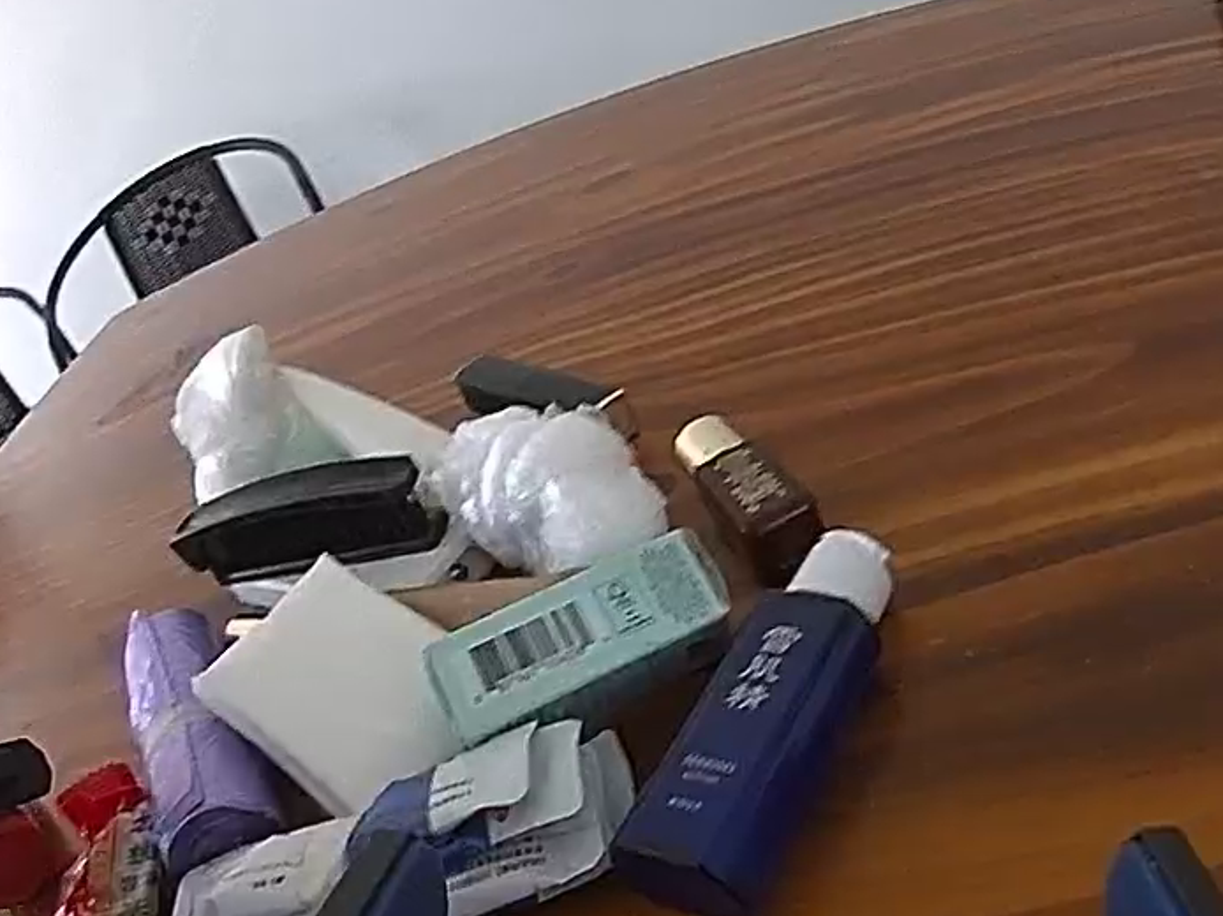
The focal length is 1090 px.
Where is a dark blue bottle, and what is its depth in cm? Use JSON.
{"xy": [760, 747], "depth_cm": 20.0}
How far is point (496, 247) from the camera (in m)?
0.534
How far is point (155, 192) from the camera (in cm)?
170.3
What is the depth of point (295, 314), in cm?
57.4
